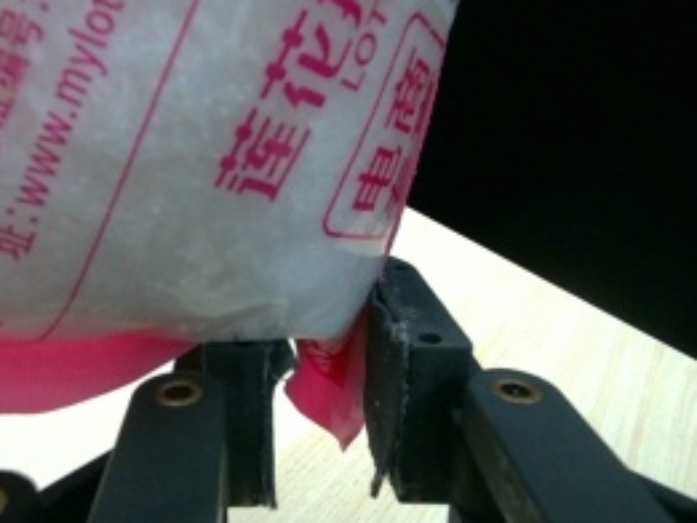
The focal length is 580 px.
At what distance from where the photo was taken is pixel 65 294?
6.5 centimetres

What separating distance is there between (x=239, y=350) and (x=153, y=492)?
0.089 ft

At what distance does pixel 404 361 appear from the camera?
0.079m

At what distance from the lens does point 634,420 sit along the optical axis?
27.1 cm

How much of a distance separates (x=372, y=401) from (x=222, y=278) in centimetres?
3.3

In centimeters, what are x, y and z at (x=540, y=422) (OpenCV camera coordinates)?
(2.2, 1.9, 7.0)

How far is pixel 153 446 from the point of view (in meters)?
0.060

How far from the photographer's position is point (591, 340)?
12.73 inches

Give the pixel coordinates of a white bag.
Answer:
(30, 140)

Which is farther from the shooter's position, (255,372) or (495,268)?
(495,268)

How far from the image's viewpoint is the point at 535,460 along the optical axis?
6.4 cm

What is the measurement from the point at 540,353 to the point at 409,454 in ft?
0.745

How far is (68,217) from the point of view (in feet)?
0.199

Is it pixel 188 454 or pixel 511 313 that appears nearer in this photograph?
pixel 188 454

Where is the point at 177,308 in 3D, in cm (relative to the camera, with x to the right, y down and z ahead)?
(-2.2, 0.6, 7.3)

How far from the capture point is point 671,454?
258mm

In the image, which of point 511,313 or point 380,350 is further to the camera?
point 511,313

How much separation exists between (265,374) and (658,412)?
258mm
